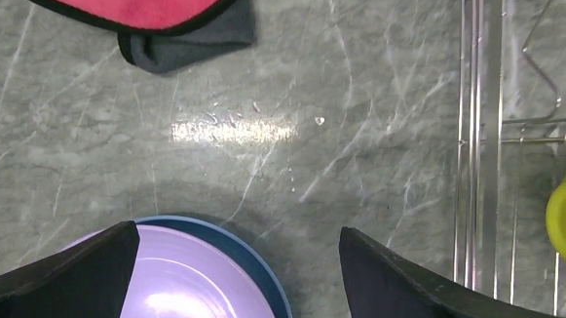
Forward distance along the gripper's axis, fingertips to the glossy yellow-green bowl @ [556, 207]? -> 7.9 cm
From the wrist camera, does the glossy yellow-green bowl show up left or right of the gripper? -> right
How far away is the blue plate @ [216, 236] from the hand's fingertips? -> 14.8 cm
